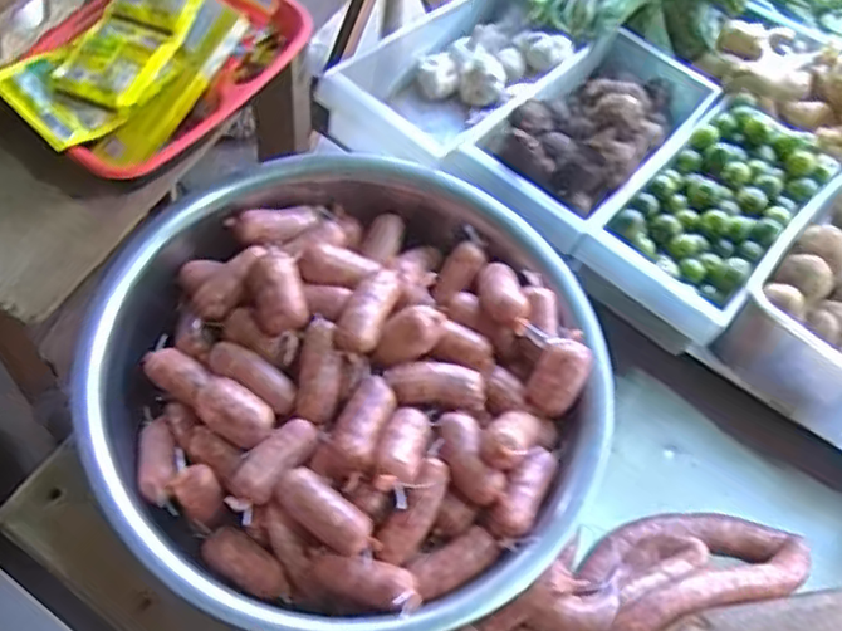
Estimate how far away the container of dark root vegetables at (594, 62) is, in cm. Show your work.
Edge pixels: (661, 52), (509, 208)
True size ≈ 19.0 cm
Size in the image = √((661 − 509)² + (208 − 52)²) = 218 px
Focal length ≈ 770 px
Depth = focal length × true size / size in the image = 770 × 19.0 / 218 = 67.1 cm
